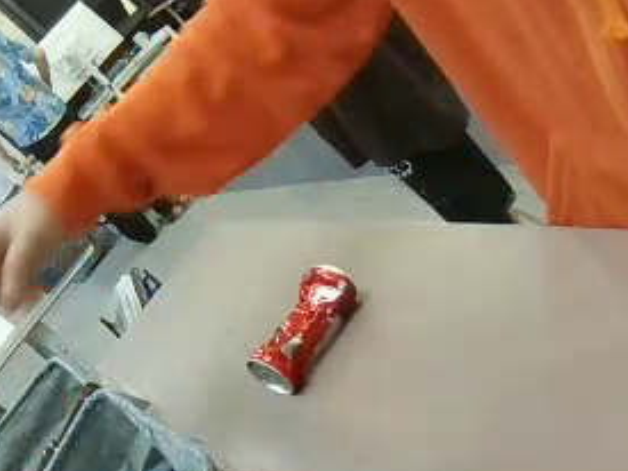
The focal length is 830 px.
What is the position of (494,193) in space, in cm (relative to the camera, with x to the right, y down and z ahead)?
(40.3, -10.1, 182.1)

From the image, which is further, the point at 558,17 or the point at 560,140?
the point at 560,140

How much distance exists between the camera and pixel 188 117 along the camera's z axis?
632 millimetres

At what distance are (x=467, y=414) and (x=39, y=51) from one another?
4.46 meters

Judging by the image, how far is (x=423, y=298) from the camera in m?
0.73

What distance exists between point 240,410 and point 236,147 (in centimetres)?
28.2

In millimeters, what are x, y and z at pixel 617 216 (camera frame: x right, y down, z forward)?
(232, -21, 605)

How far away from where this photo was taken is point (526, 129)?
1.987 feet

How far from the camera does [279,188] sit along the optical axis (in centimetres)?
398.3

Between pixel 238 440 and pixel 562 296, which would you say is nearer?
pixel 562 296

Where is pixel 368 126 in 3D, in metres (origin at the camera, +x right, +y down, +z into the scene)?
(0.114, -0.221, 1.670)

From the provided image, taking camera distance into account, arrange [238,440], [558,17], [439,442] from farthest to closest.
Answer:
[238,440] → [439,442] → [558,17]

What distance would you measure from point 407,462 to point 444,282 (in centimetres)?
18.9

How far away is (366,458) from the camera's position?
2.021 ft

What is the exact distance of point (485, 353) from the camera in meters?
0.61

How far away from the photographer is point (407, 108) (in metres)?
1.64

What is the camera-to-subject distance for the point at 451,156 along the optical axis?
1760 mm

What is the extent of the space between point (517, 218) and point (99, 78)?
3757 mm

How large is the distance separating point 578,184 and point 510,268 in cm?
9.8

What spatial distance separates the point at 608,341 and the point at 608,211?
120 millimetres

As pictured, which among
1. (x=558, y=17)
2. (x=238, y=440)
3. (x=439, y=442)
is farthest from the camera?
(x=238, y=440)

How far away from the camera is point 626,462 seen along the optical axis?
0.45m

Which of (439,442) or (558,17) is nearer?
(558,17)
